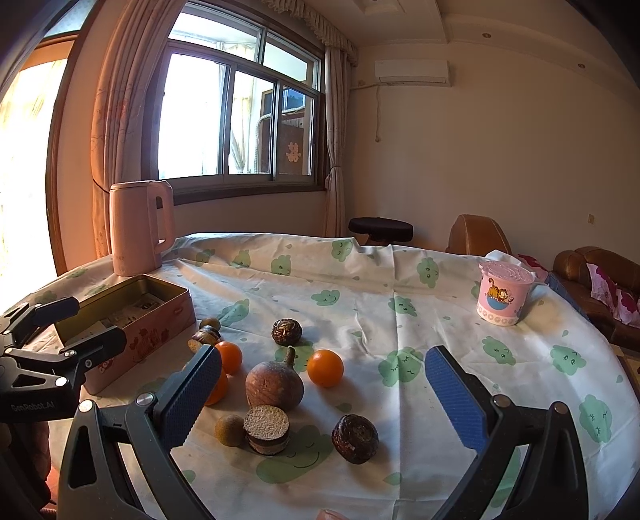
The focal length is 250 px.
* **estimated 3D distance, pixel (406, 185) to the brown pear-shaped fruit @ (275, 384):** 251 centimetres
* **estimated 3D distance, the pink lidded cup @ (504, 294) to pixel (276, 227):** 182 centimetres
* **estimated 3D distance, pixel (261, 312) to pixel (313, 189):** 212 centimetres
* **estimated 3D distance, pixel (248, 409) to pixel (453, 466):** 18 centimetres
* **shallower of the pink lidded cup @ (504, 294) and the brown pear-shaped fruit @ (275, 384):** The brown pear-shaped fruit
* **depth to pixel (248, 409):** 19 centimetres
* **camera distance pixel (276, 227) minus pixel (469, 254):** 84 centimetres
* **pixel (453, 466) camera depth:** 13 centimetres
